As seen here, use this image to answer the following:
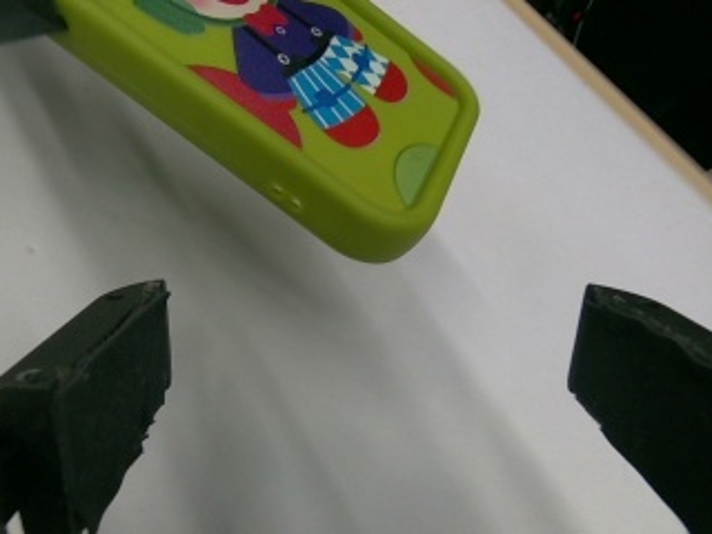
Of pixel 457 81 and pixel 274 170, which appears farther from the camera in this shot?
pixel 457 81

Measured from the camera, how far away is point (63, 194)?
0.150 meters

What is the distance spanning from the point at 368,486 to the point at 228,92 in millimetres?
113

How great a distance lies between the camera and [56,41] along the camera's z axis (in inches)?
3.57

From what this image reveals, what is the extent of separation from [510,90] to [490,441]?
0.221 metres

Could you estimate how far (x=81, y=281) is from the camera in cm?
13.8

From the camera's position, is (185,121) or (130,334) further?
(185,121)

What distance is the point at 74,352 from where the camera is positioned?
6.2 centimetres

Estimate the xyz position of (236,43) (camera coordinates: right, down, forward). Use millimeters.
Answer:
(-25, -47, 101)

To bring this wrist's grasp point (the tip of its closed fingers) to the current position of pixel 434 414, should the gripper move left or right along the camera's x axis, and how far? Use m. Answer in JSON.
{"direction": "right", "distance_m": 0.025}

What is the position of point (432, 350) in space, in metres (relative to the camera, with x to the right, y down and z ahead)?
(0.027, 0.030, 0.175)

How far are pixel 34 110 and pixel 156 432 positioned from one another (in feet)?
0.402

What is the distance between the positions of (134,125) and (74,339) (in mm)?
135

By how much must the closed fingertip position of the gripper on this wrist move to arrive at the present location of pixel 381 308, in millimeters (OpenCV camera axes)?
(8, 6, 64)

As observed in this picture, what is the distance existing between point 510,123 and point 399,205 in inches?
8.21

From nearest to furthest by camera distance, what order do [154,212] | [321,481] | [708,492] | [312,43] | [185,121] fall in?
1. [708,492]
2. [185,121]
3. [312,43]
4. [321,481]
5. [154,212]

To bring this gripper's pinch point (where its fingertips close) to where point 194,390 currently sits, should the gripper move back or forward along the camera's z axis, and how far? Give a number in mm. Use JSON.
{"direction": "forward", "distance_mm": 22}

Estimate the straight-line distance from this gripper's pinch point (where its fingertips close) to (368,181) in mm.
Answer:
29

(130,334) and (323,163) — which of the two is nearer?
(130,334)

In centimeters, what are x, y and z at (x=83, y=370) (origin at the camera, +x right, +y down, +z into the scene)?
(-3.5, 1.3, 5.9)

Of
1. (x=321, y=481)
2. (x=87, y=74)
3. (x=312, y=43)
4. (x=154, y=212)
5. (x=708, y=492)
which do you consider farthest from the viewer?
(x=87, y=74)

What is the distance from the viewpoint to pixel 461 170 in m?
0.239

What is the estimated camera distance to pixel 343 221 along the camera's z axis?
96mm

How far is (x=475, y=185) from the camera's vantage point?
0.236m

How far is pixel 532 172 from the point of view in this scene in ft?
0.860

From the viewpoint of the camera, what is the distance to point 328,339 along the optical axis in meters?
0.161

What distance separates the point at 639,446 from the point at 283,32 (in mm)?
108
